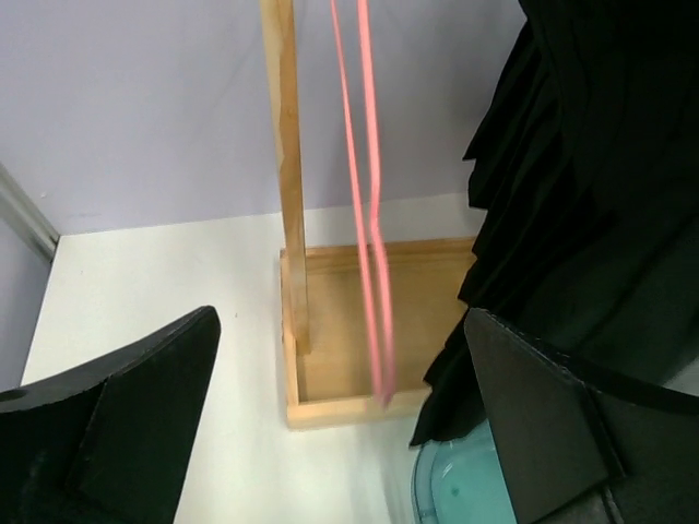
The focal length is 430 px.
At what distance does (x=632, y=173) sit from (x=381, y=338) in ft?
1.36

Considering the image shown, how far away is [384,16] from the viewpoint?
47.9 cm

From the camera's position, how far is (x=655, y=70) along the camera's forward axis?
0.616ft

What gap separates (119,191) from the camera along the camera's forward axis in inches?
24.05

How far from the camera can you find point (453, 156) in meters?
0.68

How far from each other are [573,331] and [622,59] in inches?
5.49

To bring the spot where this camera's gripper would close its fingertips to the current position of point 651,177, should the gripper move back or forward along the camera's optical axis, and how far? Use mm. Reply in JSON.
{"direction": "forward", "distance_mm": 46}

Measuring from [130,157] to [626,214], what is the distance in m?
0.58

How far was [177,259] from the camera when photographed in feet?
2.11

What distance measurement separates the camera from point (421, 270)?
64.8 cm

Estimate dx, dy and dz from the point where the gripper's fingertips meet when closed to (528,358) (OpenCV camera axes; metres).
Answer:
(0.044, 0.003, -0.047)

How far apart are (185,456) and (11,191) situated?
61.8 cm

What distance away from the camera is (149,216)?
661 millimetres

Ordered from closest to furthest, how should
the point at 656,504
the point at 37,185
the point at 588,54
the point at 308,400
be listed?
the point at 656,504 → the point at 588,54 → the point at 308,400 → the point at 37,185

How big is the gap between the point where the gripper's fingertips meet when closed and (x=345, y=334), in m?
0.44

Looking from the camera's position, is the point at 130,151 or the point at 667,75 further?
the point at 130,151

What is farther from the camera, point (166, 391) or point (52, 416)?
point (166, 391)

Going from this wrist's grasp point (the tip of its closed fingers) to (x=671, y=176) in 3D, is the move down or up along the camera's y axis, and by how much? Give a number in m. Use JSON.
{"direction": "up", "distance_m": 0.059}

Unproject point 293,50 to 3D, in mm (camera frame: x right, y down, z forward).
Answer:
(-32, -118, 231)

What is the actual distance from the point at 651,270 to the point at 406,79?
1.424 feet

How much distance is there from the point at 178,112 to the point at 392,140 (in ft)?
0.96

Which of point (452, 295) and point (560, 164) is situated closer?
point (560, 164)

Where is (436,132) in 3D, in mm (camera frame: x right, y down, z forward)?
(126, -198, 629)

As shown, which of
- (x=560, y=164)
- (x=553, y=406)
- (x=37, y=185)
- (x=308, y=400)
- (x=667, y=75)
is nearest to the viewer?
(x=553, y=406)

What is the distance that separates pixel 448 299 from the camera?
2.034 ft

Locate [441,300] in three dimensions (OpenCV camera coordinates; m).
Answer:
(0.131, 0.050, 0.618)

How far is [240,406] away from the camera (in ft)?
1.71
